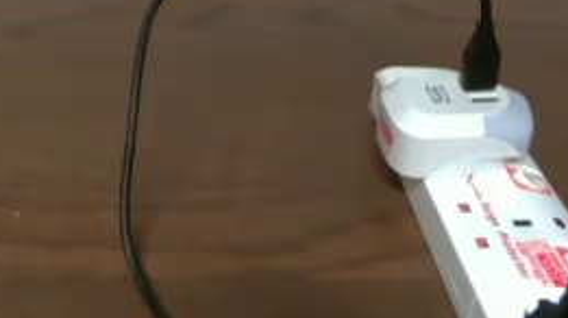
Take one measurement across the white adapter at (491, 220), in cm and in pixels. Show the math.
Physical size ≈ 6.4 cm
Edges: (430, 249), (553, 193)
Size in pixels = √((553 − 430)² + (249 − 193)²) = 135 px
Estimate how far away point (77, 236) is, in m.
0.338
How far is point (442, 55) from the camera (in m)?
0.473
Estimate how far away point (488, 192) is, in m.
0.324
